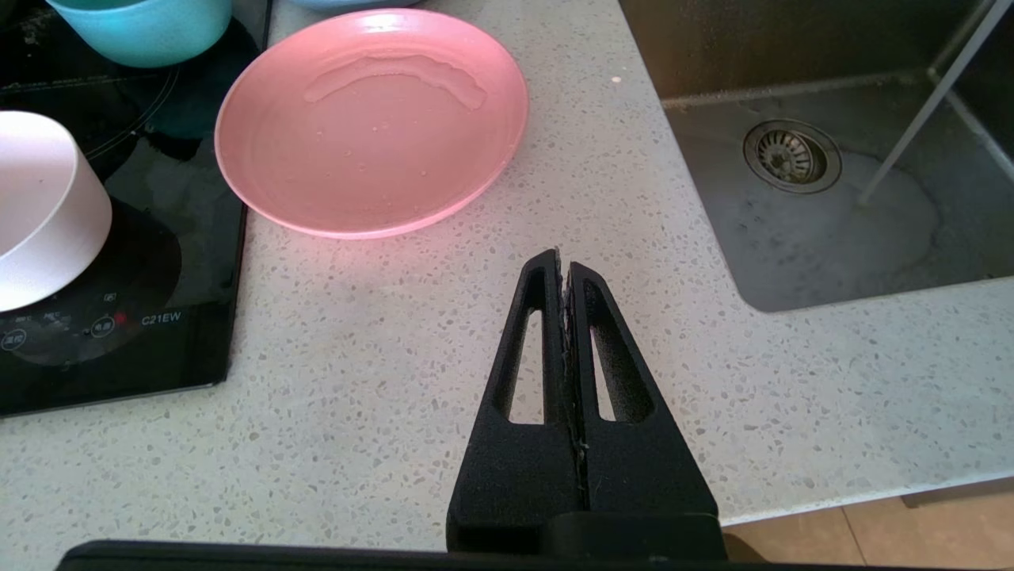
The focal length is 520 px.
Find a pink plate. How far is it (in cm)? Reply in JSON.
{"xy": [375, 112], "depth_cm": 37.1}
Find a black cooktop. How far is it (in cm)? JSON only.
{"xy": [124, 338], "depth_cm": 29.0}
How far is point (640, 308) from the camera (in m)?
0.290
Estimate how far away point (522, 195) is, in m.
0.323
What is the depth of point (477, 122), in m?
0.354
